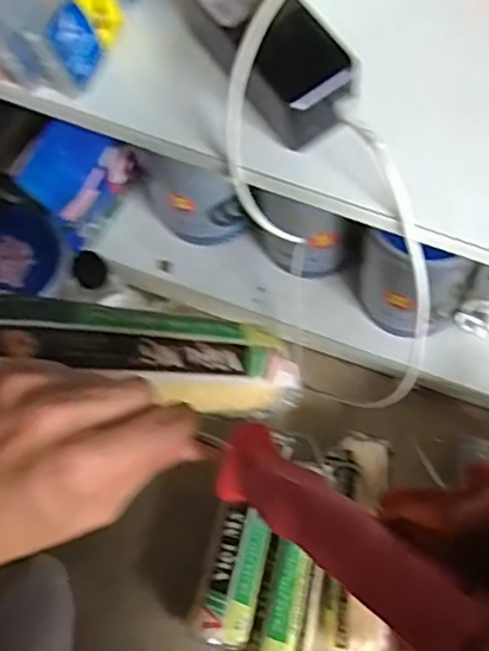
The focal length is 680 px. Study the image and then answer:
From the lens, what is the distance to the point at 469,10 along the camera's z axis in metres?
0.53

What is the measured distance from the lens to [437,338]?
729 millimetres

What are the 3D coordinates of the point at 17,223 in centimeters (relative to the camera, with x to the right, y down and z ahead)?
(-21.0, -9.2, 69.2)

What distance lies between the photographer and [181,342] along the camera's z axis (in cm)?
42.3

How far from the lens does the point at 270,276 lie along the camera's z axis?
2.491ft

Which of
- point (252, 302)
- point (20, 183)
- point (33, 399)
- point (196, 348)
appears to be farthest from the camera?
point (252, 302)

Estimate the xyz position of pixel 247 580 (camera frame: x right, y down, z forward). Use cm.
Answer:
(0.3, 24.9, 64.1)

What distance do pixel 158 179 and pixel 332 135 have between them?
0.34m

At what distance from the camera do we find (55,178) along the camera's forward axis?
2.232 feet

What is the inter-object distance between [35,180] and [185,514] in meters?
0.35

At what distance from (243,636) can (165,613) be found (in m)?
0.09

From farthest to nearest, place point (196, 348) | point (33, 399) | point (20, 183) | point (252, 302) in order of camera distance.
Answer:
point (252, 302)
point (20, 183)
point (196, 348)
point (33, 399)

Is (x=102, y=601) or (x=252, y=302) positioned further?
(x=252, y=302)

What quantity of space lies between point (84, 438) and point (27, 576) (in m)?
0.45

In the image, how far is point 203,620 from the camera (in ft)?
2.05

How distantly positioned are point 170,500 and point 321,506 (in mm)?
476

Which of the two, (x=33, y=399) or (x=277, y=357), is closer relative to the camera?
(x=33, y=399)

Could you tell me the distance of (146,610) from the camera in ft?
2.23

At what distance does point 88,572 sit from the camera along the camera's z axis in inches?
27.17

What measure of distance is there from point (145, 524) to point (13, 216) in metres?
0.33

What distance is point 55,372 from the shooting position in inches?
12.43

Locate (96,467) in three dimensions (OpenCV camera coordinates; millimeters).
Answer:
(-60, 59, 285)

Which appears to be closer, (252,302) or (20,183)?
(20,183)
